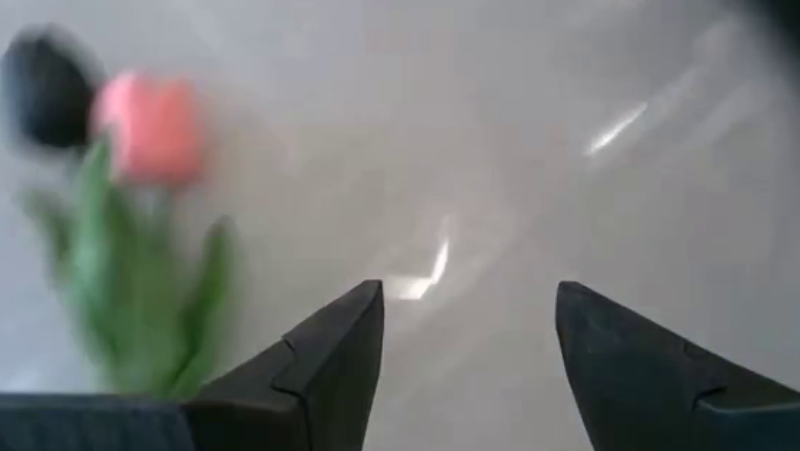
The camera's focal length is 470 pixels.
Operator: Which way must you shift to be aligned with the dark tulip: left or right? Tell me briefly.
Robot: left
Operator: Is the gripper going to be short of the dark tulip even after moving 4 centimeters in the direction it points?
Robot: yes
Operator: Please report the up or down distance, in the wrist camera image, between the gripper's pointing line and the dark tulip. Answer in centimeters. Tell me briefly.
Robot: Moving 4.7 centimeters up aligns it.
